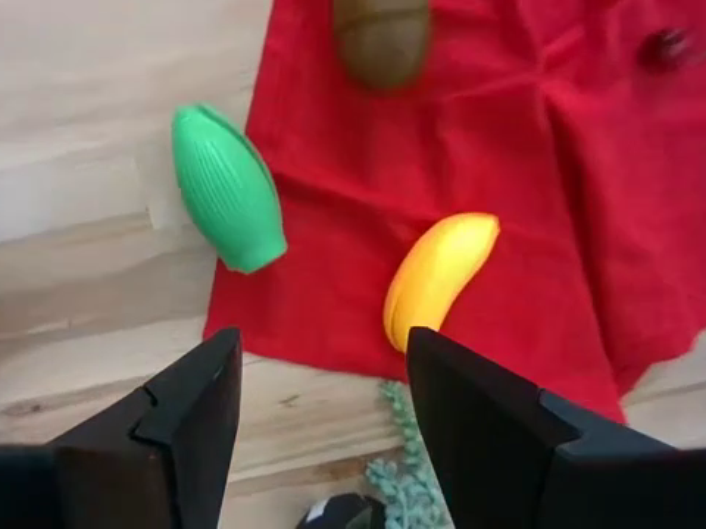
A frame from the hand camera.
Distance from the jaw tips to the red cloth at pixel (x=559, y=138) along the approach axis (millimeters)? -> 186 mm.
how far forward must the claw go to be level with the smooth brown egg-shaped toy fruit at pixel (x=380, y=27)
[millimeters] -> 152 mm.
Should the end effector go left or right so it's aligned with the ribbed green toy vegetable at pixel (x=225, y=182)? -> Left.
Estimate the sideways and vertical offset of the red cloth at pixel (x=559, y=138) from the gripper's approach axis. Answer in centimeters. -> Right 14 cm / up 3 cm.
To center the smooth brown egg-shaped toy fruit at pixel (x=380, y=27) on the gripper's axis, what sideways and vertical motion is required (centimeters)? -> Right 3 cm / up 9 cm.
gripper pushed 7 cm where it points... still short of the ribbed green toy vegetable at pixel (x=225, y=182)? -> Yes.
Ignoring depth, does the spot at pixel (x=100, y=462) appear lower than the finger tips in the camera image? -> Yes.
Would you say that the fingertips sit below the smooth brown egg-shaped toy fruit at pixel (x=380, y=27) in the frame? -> Yes.
